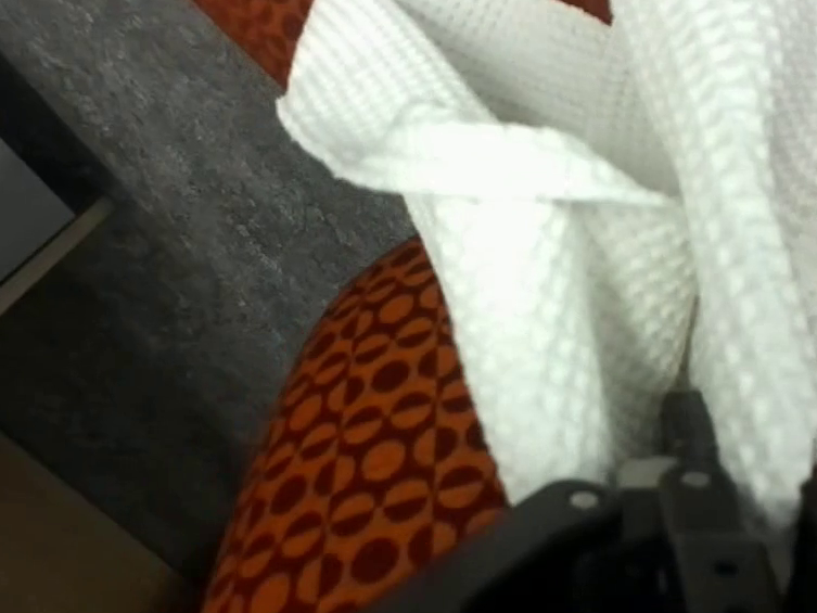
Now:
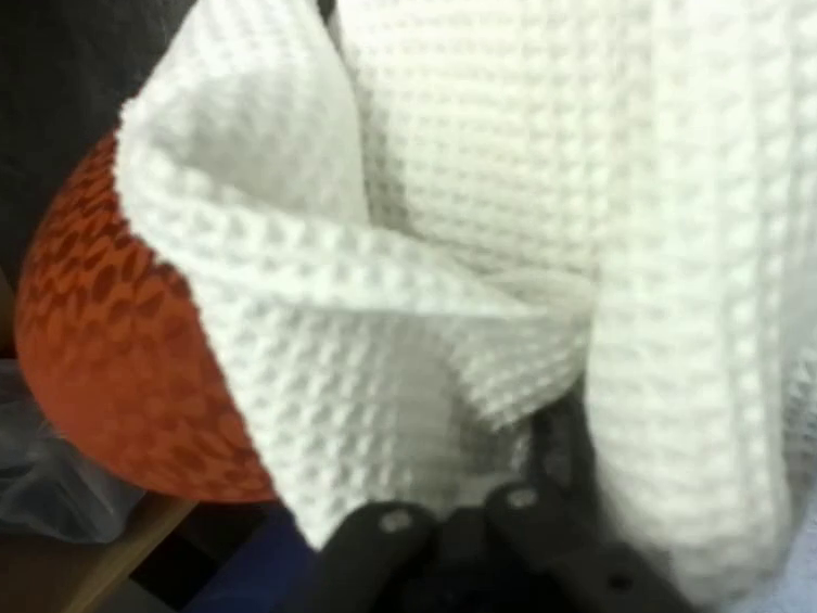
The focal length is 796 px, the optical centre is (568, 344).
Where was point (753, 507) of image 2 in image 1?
moved
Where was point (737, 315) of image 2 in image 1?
moved
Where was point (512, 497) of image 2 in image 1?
on the gripper
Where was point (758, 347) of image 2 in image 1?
moved
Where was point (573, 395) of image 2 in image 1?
moved
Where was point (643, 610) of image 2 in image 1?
on the gripper
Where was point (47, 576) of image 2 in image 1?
out of view
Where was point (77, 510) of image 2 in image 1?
out of view
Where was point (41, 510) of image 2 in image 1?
out of view
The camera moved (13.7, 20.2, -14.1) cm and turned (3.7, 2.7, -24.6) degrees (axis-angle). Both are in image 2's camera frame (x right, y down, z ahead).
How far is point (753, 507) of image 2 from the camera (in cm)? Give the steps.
In image 1: it moved, so can't triangulate
Depth: about 12.6 cm
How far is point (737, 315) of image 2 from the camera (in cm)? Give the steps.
In image 1: it moved, so can't triangulate
Depth: about 11.7 cm
